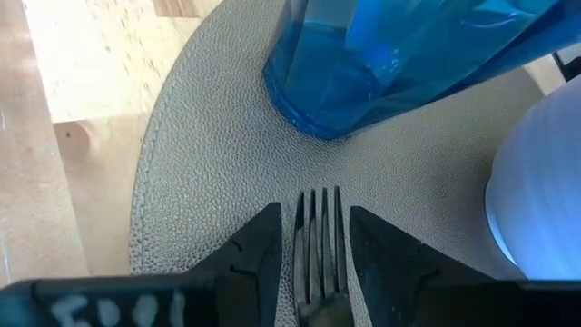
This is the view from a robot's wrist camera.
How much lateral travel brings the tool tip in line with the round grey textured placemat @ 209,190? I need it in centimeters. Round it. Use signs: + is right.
-4
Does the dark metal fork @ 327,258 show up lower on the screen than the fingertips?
yes
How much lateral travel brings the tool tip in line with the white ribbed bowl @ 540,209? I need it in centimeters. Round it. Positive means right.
+10
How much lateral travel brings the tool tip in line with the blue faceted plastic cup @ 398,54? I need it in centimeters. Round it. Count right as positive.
+2
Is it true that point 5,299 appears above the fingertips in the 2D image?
no
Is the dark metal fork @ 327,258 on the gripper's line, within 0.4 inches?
no
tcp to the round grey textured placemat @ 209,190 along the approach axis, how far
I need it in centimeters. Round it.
1
